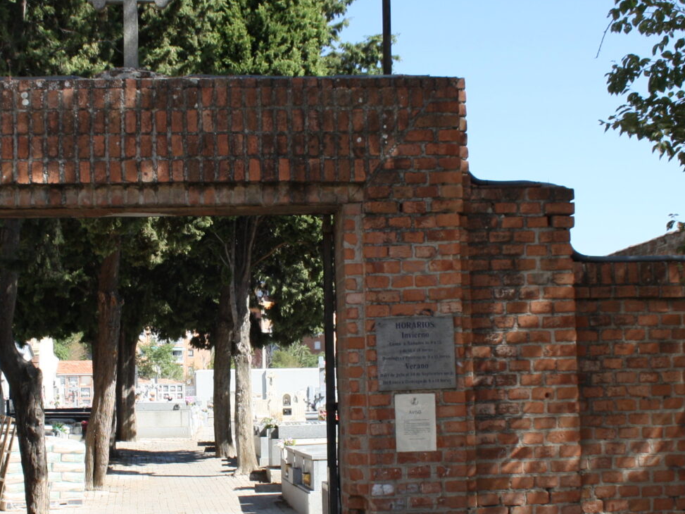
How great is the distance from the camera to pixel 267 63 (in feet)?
68.5

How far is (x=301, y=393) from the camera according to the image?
53.0 metres

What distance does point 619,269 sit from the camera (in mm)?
6544

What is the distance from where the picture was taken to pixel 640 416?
647 cm

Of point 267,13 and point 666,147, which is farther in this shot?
point 267,13

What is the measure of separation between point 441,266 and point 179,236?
39.5 ft

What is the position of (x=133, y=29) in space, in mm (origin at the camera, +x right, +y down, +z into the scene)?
(-1299, -1416, 6256)

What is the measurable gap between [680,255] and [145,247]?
1181 cm

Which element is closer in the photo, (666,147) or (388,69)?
(666,147)

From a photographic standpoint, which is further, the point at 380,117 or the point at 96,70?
the point at 96,70

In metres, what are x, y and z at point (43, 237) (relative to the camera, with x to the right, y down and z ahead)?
(-4.34, -0.29, 14.37)

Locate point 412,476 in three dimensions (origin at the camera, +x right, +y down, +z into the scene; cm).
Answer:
(40, 126, 588)

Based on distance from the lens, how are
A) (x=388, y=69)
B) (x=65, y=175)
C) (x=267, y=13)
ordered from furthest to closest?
(x=267, y=13) → (x=388, y=69) → (x=65, y=175)

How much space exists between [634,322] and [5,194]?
391 cm

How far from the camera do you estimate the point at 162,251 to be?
17484 mm

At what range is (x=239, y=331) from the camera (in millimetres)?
23084

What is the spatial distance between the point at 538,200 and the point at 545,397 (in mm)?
1182

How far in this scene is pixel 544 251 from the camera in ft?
20.7

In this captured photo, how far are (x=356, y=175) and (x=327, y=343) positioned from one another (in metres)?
1.06

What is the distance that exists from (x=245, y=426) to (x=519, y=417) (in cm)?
1687

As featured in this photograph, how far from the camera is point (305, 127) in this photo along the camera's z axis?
5.97 metres

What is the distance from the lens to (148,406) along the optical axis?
37937 millimetres

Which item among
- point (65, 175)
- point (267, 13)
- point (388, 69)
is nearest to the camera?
point (65, 175)
